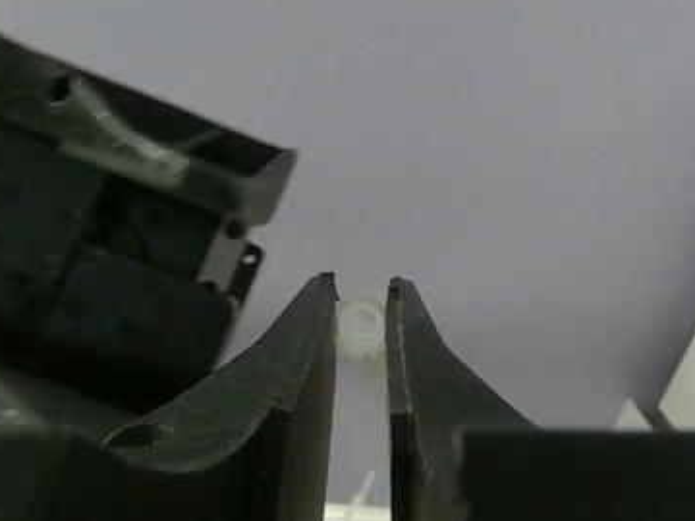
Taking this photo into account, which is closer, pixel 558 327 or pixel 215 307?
pixel 215 307

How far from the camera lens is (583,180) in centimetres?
66.9

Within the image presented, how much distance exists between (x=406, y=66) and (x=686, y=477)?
2.176 ft

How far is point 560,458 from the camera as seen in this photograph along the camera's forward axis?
0.110 ft

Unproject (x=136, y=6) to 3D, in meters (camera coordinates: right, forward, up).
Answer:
(-0.193, 0.685, 0.232)

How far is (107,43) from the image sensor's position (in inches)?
27.35

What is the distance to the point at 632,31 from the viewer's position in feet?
2.106

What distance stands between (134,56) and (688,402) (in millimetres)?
566

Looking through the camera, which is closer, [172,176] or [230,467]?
[230,467]

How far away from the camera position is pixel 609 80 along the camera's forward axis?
0.651 metres

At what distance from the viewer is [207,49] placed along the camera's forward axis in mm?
685

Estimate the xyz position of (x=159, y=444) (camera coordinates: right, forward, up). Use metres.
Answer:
(-0.018, 0.074, -0.017)

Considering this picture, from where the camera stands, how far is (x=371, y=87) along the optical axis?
675 millimetres

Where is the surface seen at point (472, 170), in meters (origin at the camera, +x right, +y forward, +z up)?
(0.113, 0.679, 0.082)

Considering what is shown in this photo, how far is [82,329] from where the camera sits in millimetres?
219

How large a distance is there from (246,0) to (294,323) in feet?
2.006

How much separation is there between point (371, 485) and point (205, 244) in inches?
21.88

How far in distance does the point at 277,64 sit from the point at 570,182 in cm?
28.6

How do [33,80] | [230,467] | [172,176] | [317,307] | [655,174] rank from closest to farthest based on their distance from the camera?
[230,467] → [317,307] → [172,176] → [33,80] → [655,174]

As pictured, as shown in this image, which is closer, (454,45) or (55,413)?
(55,413)

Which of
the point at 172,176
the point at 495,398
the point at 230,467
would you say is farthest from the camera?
the point at 172,176

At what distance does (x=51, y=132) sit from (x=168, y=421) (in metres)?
0.142

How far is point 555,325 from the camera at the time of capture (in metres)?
0.695
